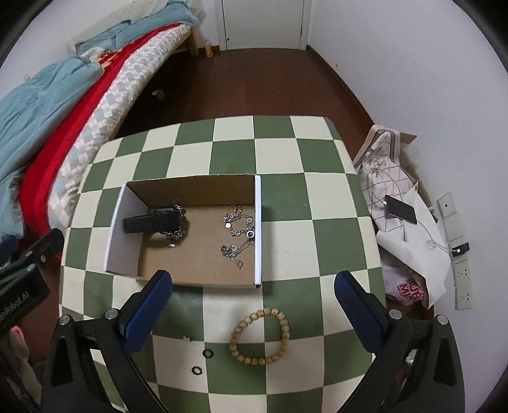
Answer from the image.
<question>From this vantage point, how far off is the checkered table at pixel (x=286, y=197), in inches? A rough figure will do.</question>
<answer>11 inches.</answer>
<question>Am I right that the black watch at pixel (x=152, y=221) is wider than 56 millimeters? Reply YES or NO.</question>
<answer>NO.</answer>
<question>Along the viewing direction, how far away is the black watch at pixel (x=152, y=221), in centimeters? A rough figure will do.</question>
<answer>21 centimeters.</answer>
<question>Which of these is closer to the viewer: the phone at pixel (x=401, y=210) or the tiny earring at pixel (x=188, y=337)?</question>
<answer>The tiny earring.</answer>
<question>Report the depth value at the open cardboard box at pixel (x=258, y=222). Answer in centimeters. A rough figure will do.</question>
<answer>19 centimeters.</answer>
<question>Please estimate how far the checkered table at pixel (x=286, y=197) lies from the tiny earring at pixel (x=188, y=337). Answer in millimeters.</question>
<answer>235 millimeters.</answer>
